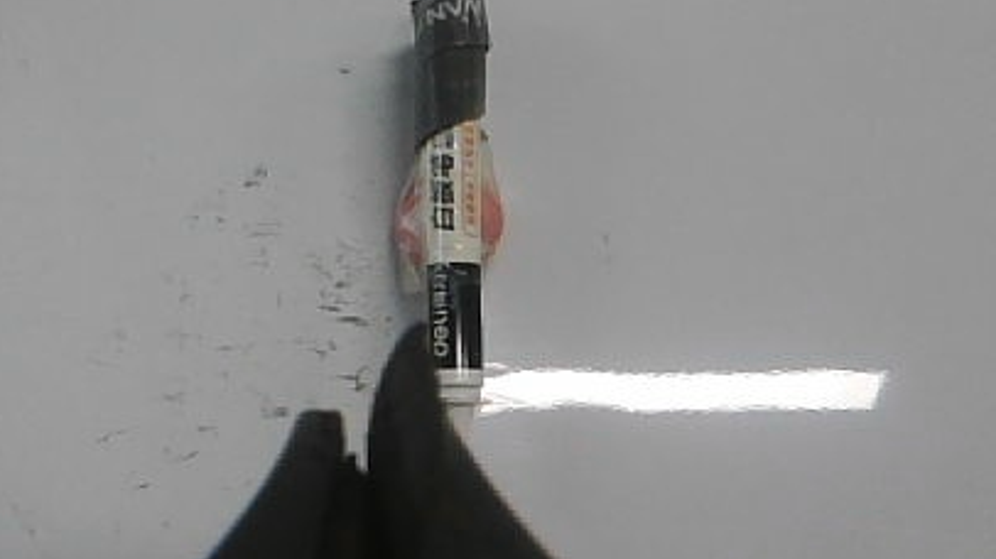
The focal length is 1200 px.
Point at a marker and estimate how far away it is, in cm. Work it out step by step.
Position in the image: (450, 207)
Edges: (400, 199), (498, 206)
Span in the image = √((498 − 400)² + (206 − 199)²) = 98 px
True span ≈ 2.7 cm
Depth = focal length × true span / span in the image = 1200 × 2.7 / 98 = 33.1 cm
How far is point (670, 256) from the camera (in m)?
0.341
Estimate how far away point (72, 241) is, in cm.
34.3
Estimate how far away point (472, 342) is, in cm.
31.3
